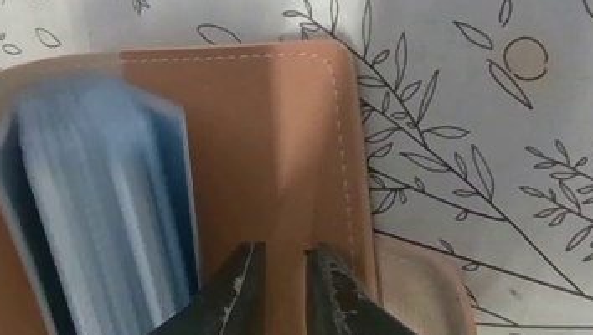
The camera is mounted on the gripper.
What's the depth to pixel (468,268)? Report lengths in inches.
Answer: 5.5
Checking: how far is pixel (582,226) from my camera right now? Report lengths in inches.
Answer: 4.9
How far into the scene is pixel (330,170), counting from the camera? Report lengths in inches.
Answer: 5.7
Which is farther out, pixel (471,10) or pixel (161,267)?
Answer: pixel (161,267)
